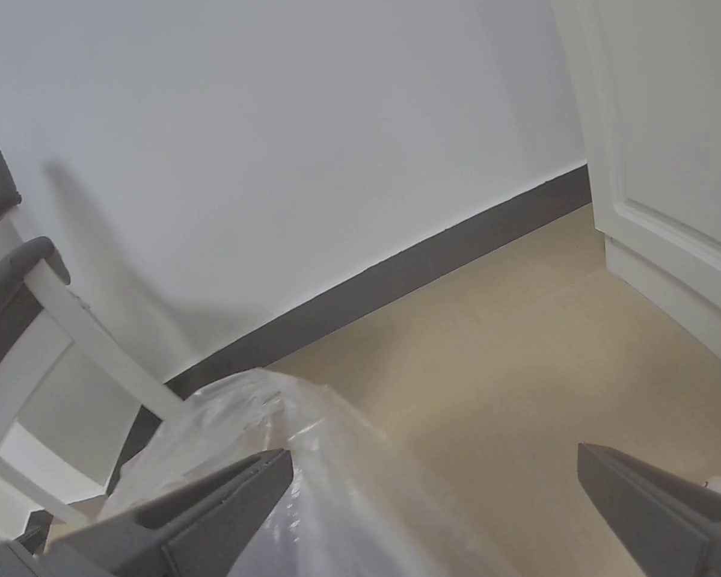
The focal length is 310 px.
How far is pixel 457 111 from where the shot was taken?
1.481 ft

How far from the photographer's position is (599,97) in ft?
0.807

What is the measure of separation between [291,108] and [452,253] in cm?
38.1

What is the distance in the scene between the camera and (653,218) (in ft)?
0.851

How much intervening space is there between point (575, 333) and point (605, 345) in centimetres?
4.6

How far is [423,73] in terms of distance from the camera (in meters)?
0.423

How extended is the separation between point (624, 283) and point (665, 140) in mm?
254

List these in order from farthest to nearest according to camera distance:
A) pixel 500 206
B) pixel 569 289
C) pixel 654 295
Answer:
pixel 500 206 → pixel 569 289 → pixel 654 295

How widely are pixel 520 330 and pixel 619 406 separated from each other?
0.184 m

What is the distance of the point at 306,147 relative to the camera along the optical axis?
1.576 feet

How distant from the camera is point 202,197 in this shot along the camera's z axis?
20.14 inches

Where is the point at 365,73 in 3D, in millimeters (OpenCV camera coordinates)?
(-6, -327, 425)

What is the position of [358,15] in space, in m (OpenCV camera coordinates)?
(-0.024, -0.404, 0.379)

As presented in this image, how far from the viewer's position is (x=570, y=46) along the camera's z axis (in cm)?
23.8

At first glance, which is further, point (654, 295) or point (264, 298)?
point (264, 298)

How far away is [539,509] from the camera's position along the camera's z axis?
9.41 inches

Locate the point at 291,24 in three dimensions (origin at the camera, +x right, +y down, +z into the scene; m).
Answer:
(-0.121, -0.387, 0.385)

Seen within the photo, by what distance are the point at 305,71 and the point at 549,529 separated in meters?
0.659

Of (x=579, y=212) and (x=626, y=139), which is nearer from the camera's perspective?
(x=626, y=139)

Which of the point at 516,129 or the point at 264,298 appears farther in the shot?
the point at 264,298

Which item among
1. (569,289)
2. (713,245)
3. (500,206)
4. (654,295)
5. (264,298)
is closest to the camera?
(713,245)

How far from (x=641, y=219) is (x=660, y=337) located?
160 mm

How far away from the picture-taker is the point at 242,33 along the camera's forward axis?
0.388 m
